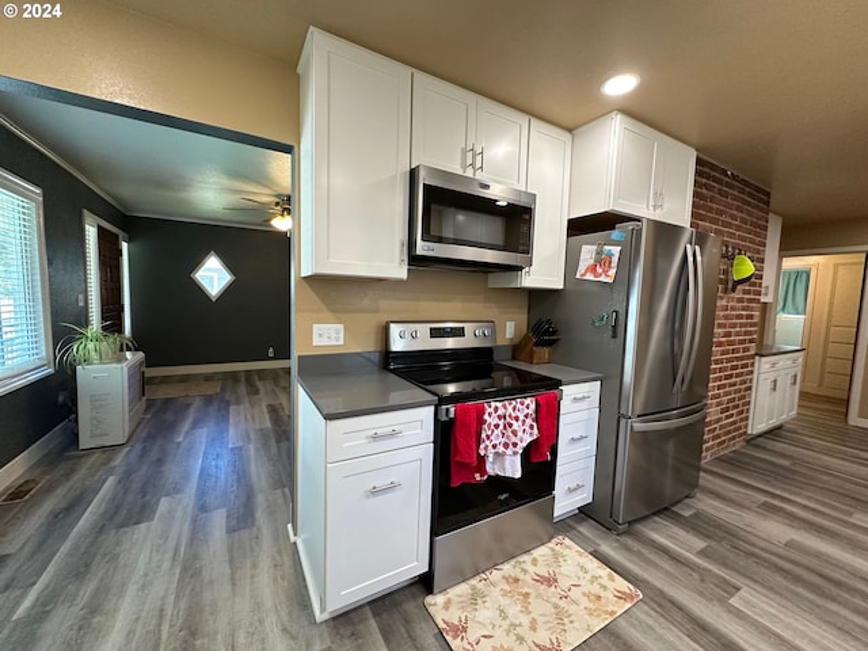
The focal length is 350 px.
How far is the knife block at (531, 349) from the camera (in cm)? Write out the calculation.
Endpoints: (513, 349), (551, 349)
Actual size ≈ 26.6 cm
Apparent size = 551 - 513 = 38 px
Depth = focal length * actual size / apparent size = 350 * 26.6 / 38 = 245.0 cm
